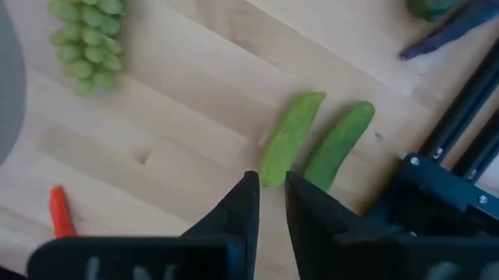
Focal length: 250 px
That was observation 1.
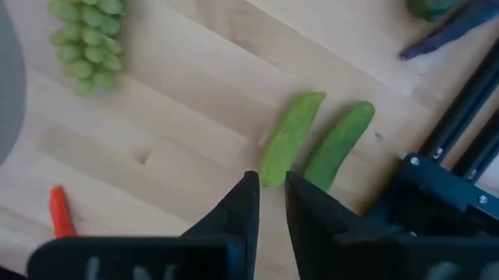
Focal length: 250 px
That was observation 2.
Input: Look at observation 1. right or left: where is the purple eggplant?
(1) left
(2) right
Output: 2
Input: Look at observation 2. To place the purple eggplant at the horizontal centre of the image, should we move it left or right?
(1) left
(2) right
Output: 1
